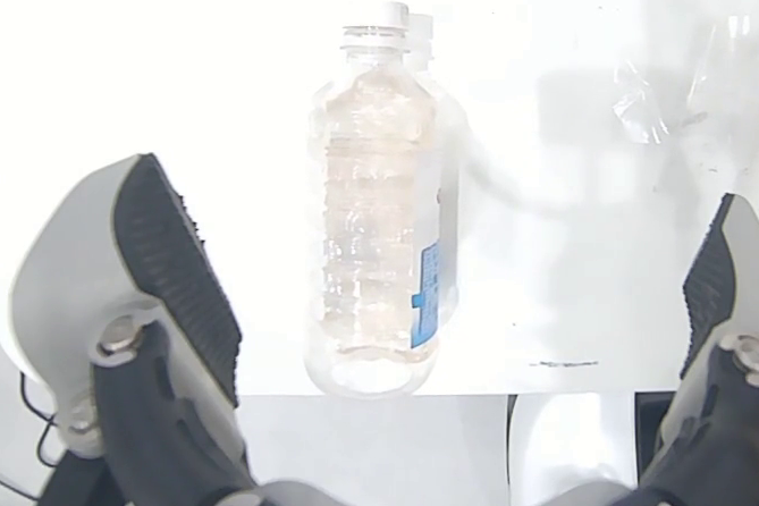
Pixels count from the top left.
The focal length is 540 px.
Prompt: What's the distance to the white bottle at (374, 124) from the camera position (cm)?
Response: Its depth is about 25.2 cm.

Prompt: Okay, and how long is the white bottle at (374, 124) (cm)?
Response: Estimated 18.1 cm.

